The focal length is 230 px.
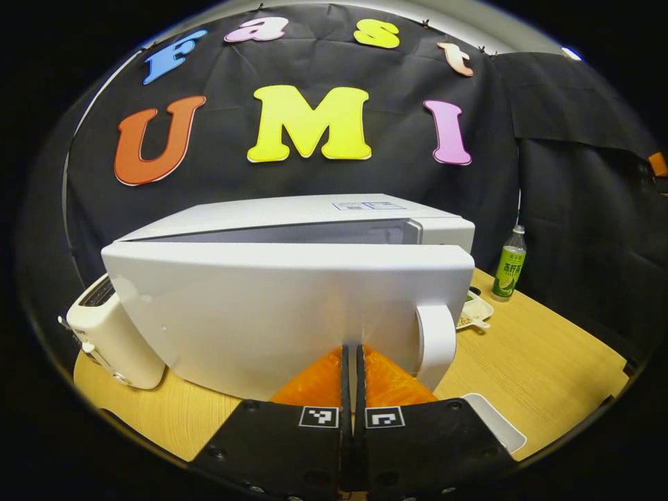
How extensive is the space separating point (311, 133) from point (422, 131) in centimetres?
36.7

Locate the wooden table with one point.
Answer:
(542,355)

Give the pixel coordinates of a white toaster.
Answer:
(107,334)

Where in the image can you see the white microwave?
(305, 212)

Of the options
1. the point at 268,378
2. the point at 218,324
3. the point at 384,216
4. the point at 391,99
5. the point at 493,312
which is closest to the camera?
the point at 218,324

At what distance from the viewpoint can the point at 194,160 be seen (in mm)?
473

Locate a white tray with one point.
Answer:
[493, 426]

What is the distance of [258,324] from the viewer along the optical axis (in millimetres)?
139

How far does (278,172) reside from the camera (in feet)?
1.864

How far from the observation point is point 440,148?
0.623m

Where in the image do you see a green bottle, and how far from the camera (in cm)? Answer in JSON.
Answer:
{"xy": [509, 268], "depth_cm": 39.6}

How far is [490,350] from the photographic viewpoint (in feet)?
0.955

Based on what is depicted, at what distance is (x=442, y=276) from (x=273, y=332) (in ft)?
0.389

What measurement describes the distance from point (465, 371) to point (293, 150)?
2.291 feet

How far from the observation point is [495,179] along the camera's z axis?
0.686 m

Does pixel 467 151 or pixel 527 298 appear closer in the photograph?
pixel 527 298

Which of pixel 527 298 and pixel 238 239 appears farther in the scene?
pixel 527 298

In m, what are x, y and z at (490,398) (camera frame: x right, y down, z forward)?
(0.220, 0.249, 0.192)

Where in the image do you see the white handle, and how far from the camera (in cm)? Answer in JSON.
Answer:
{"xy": [436, 341], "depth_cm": 11.1}

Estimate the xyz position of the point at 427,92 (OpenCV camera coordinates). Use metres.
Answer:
(0.313, -0.656, 0.557)

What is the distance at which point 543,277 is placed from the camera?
0.643m

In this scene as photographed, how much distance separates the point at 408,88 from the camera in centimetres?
54.9

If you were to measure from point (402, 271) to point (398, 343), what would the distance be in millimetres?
64
